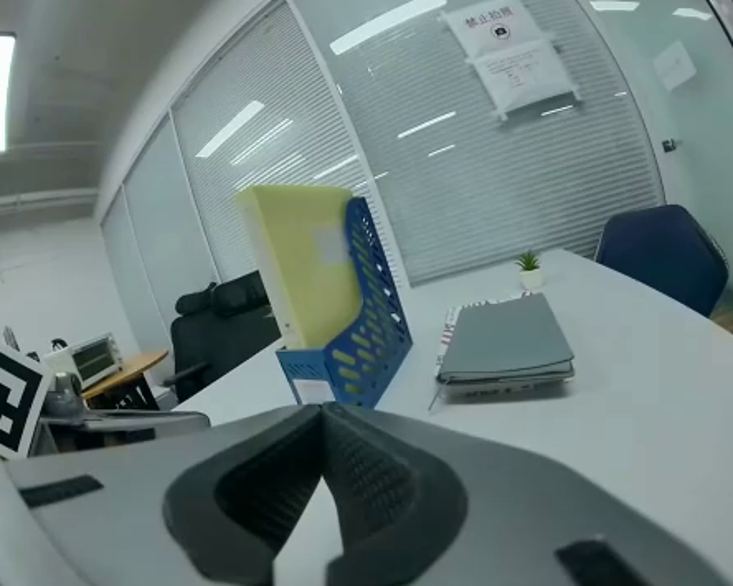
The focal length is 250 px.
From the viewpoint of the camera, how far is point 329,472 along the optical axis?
9.7cm

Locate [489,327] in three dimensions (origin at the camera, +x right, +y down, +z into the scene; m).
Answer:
(0.181, 0.051, 0.358)

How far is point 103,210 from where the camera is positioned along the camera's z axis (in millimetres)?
1712

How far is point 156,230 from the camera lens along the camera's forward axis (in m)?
1.487

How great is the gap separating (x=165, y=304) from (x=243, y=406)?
193.2 centimetres

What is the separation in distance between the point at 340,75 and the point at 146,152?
1.695 metres

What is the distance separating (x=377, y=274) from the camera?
42.9 centimetres

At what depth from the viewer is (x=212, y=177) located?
1.184 metres

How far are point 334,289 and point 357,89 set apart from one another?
0.945 m

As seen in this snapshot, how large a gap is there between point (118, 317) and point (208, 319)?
7.141 feet

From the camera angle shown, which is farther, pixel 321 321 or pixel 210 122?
pixel 210 122

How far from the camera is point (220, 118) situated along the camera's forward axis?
105.7 cm

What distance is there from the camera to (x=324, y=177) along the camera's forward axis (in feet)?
3.251

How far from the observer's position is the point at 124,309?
2090 millimetres

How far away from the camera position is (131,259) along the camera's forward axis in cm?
173.1

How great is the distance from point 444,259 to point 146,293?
2.467 metres

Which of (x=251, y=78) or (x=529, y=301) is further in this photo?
(x=251, y=78)

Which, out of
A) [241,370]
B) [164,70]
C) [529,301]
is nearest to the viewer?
[529,301]

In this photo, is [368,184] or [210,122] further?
[210,122]

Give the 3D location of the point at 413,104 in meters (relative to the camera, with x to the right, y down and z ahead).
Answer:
(0.198, -0.689, 0.798)

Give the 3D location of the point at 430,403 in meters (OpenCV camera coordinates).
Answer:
(0.086, 0.144, 0.317)

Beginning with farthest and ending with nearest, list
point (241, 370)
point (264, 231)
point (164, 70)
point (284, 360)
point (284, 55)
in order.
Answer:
point (164, 70) → point (284, 55) → point (241, 370) → point (284, 360) → point (264, 231)

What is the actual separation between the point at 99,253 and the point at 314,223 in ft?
10.896
